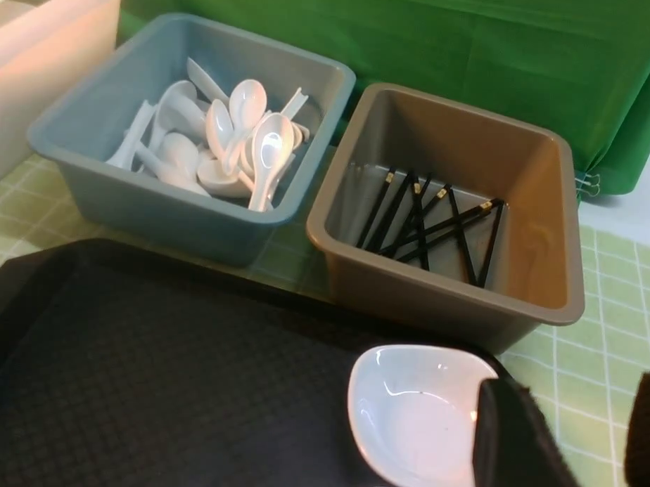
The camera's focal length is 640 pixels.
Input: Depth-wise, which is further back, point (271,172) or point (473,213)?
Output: point (473,213)
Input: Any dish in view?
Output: yes
